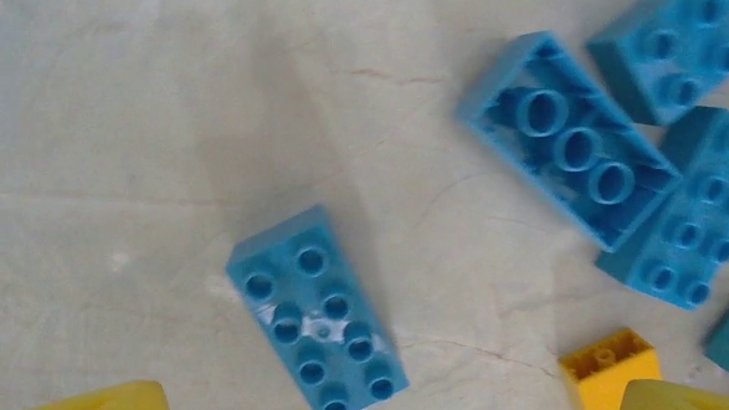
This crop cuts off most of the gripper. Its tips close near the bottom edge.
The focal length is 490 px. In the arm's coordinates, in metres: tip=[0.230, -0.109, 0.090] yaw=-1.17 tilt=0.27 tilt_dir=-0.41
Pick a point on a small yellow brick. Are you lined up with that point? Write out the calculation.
Small yellow brick: pixel (609, 383)
Where the gripper would land: (355, 291)
Error right in the picture ≈ 0.091 m
Error up in the picture ≈ -0.046 m
Picture right, in the arm's axes = (cos(yaw), sin(yaw)) = (cos(-1.17), sin(-1.17)) = (0.390, -0.921)
Picture up, in the arm's axes = (-sin(yaw), cos(yaw)) = (0.921, 0.390)
Move = error right * picture right + error up * picture up = 0.091 * (0.390, -0.921) + (-0.046) * (0.921, 0.390) = (-0.007, -0.102) m
New position = tip + move = (0.230, -0.109) + (-0.007, -0.102) = (0.223, -0.211) m
Distance to move = sqrt((-0.007)^2 + (-0.102)^2) = 0.102 m
Lined up (within 0.02 m)? 0.102 >= 0.02, so no
